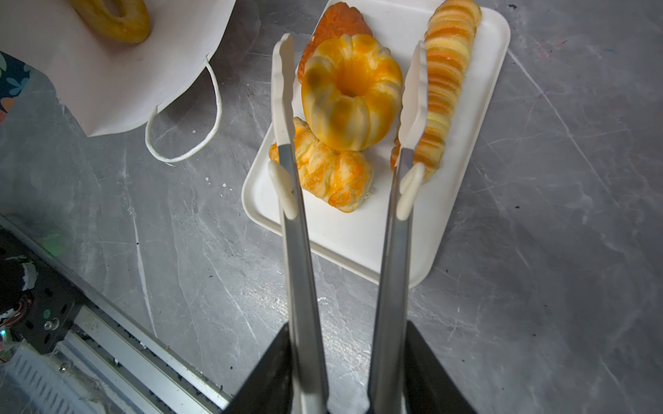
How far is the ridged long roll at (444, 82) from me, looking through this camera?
approx. 23.1 centimetres

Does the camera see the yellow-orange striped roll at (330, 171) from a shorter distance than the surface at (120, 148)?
yes

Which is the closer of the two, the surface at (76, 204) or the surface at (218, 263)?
the surface at (218, 263)

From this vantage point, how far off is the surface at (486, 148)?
approx. 24.5 centimetres

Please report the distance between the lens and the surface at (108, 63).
approx. 30.6 centimetres

